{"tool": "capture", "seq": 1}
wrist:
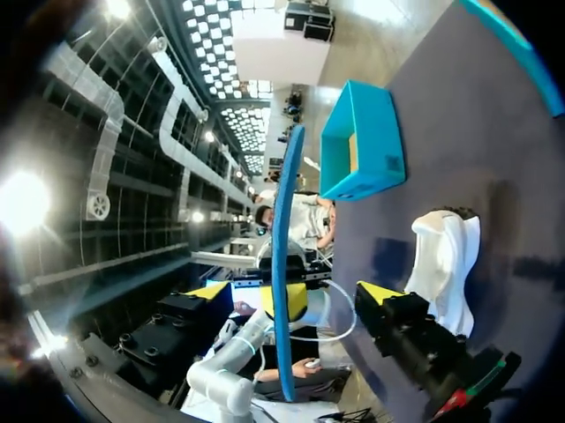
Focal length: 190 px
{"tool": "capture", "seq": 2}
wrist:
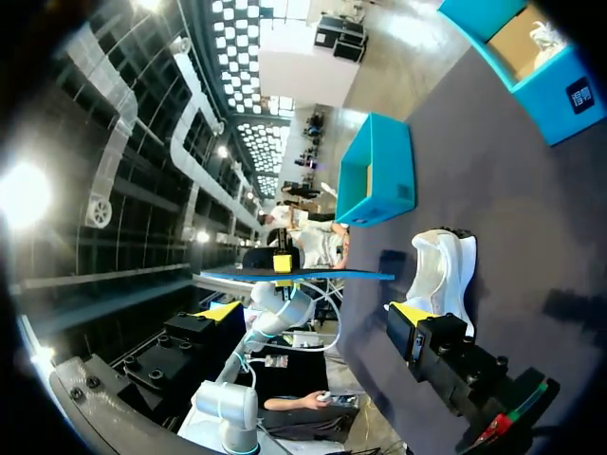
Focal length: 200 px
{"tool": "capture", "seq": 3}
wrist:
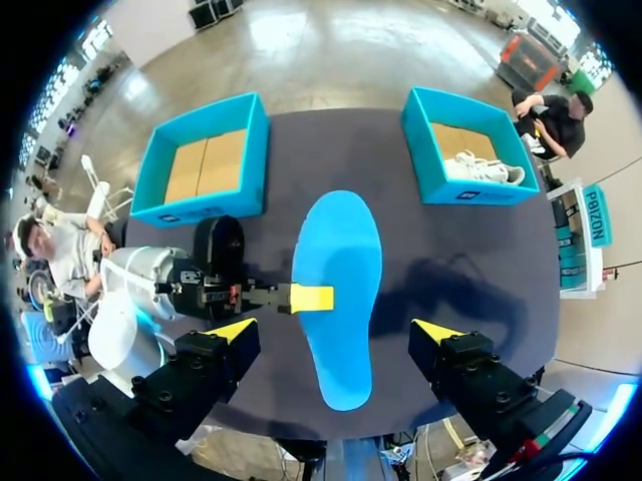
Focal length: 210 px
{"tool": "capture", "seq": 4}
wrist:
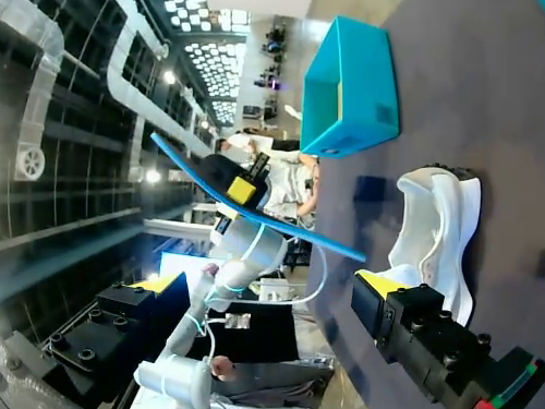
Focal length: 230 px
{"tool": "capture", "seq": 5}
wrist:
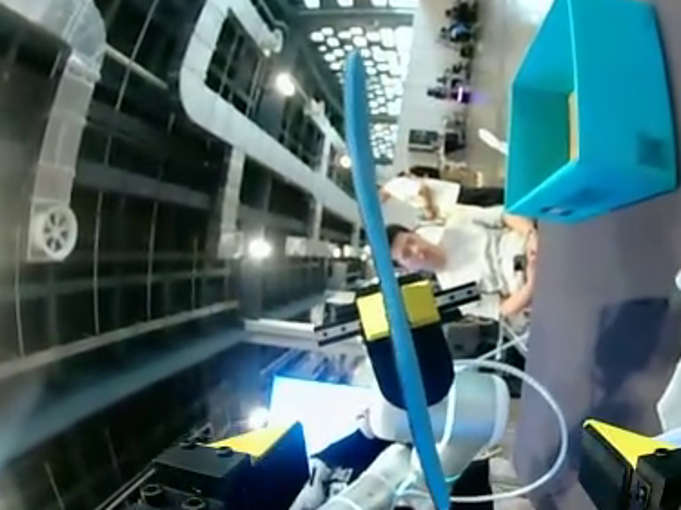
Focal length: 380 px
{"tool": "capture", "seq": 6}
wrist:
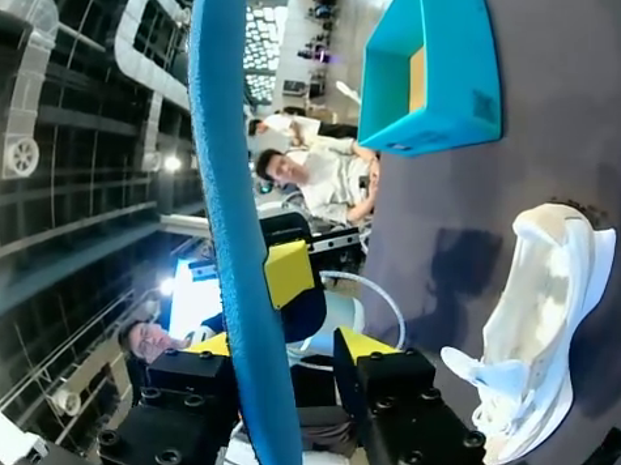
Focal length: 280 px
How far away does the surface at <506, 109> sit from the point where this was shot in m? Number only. 0.30
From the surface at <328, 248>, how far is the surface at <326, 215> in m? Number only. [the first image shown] 0.33
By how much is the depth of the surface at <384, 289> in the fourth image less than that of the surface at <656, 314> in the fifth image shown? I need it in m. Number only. 0.25
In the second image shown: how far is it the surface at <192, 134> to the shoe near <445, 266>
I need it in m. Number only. 6.99
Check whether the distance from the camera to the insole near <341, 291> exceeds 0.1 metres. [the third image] yes
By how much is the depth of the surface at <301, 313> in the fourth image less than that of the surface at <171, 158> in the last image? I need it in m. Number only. 5.71
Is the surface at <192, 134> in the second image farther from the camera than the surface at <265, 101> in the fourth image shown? no
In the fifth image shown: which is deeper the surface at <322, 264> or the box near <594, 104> surface at <322, 264>
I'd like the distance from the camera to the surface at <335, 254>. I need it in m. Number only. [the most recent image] 0.22
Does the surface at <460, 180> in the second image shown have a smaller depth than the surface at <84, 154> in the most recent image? yes
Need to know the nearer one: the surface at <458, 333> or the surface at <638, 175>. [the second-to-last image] surface at <638, 175>
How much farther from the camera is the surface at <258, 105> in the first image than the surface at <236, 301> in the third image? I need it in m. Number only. 6.52
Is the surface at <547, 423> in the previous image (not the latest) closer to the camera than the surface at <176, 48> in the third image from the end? yes
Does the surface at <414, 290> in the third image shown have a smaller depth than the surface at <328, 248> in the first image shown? yes
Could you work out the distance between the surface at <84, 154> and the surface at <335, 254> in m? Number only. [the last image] 5.91
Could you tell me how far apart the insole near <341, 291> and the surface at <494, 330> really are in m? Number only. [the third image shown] 0.56
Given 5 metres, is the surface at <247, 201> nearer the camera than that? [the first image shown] no
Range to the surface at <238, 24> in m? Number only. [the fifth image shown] 5.68
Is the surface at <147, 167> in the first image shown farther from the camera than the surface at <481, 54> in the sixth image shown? yes
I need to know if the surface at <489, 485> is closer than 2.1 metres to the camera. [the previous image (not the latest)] yes
